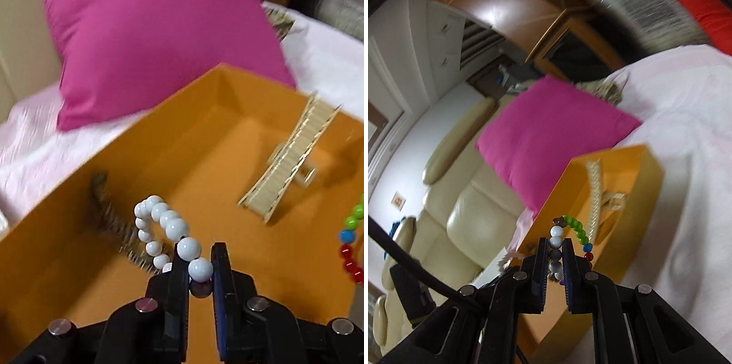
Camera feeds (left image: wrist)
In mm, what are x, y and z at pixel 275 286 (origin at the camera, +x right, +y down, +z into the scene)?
(69, 78, 189)

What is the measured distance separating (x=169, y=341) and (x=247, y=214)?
17.7 centimetres

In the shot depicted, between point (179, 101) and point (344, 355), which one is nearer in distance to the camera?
point (344, 355)

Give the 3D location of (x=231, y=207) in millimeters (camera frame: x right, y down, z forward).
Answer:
(43, 22, 237)

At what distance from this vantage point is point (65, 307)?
6.77 inches

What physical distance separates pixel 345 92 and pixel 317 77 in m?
0.068

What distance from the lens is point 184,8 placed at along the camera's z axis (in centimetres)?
28.2

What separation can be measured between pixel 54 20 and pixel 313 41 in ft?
1.648

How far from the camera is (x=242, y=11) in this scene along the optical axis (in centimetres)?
34.4

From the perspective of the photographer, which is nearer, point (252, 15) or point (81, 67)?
point (81, 67)

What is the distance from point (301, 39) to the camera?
19.47 inches

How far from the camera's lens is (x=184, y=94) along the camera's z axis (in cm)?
26.5

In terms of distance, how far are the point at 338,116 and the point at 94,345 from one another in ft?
0.973

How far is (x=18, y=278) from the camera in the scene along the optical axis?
0.537 feet

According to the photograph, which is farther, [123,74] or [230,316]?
[123,74]

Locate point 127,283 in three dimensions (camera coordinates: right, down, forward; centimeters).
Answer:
(-4.0, 7.2, 18.6)

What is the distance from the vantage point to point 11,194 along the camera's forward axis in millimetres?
242

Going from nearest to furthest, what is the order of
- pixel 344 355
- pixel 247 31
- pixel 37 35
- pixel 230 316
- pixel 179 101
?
pixel 344 355 < pixel 230 316 < pixel 179 101 < pixel 37 35 < pixel 247 31

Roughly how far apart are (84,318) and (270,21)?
0.495 metres

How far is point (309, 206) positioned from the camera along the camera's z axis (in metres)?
0.240

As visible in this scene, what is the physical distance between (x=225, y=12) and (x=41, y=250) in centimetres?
35.1

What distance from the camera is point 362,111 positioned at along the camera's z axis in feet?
1.428

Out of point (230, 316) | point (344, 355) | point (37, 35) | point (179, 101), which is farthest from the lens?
point (37, 35)
